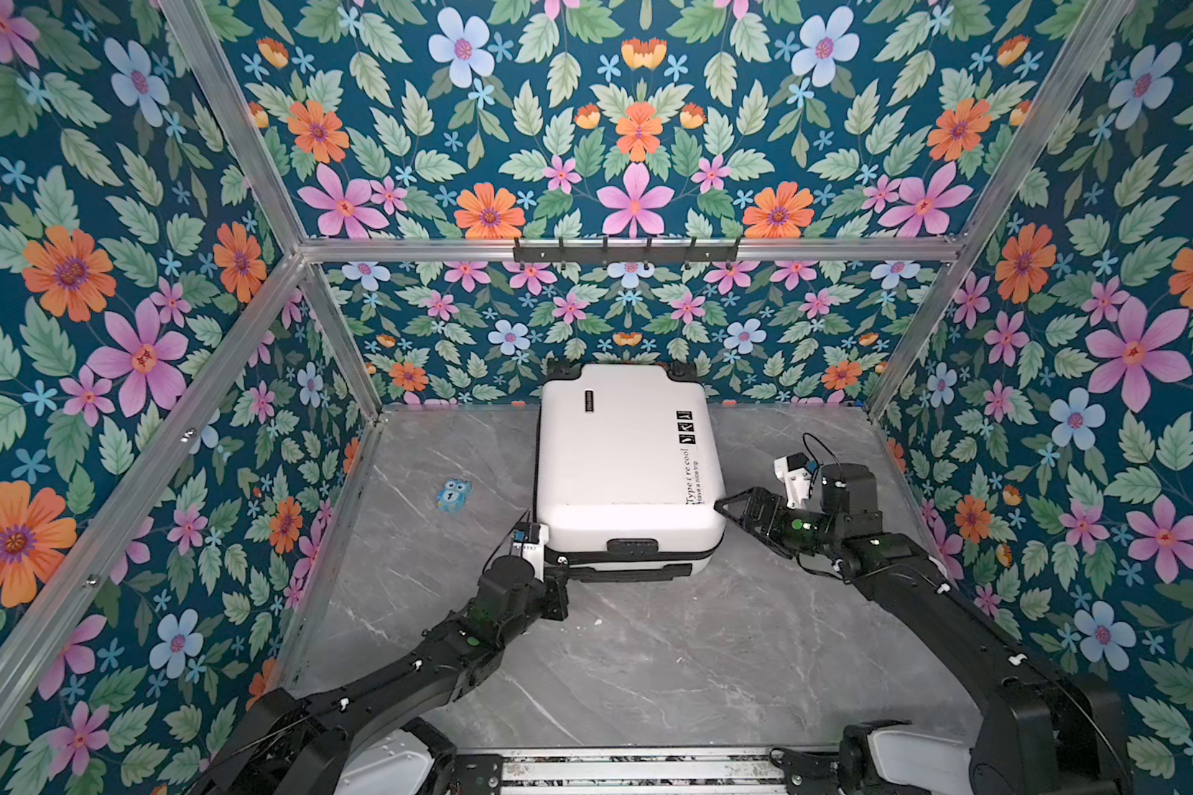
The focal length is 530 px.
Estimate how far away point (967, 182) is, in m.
0.87
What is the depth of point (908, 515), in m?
1.08
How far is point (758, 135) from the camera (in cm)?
80.7
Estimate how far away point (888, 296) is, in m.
1.04
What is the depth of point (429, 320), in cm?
107.3
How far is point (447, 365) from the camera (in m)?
1.17
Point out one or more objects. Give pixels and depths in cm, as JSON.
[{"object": "small teal owl toy", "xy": [453, 495], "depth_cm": 105.0}, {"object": "black hook rack", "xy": [560, 253], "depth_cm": 92.9}, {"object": "aluminium mounting rail", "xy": [531, 780], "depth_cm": 76.5}]
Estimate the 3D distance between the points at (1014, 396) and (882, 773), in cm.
62.9
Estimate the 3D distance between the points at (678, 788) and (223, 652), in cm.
70.2
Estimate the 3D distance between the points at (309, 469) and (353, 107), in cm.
62.6
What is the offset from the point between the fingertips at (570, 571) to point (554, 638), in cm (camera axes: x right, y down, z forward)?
-2.8, 11.9, 2.4
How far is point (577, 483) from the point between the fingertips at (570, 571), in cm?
14.8
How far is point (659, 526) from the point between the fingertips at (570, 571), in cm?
16.9
